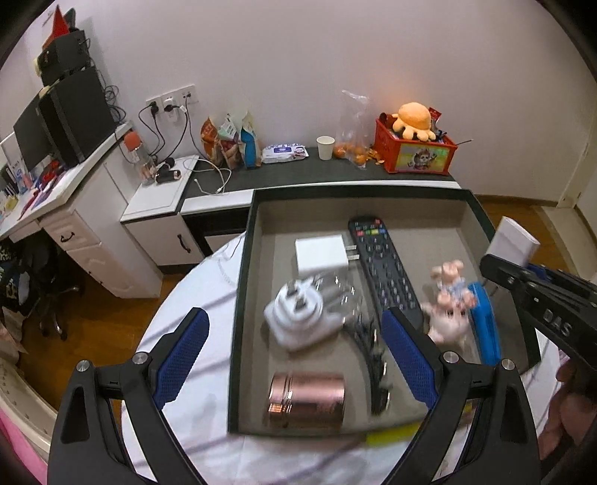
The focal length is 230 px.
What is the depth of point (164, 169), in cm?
86.5
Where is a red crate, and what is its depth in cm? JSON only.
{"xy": [414, 153], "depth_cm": 78.0}
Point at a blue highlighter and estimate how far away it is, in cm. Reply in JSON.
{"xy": [483, 324], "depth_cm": 16.7}
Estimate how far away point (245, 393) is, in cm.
15.3
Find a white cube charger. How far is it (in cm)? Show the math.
Pixel: (321, 254)
Edges: (296, 258), (345, 248)
Span in the image = √((345 - 296)² + (258 - 248)²) = 50 px
Real span ≈ 5.0 cm
Distance = focal length × real span / span in the image = 230 × 5.0 / 50 = 23.0 cm
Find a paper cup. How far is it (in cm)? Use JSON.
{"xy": [325, 147], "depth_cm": 88.5}
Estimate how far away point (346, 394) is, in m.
0.163
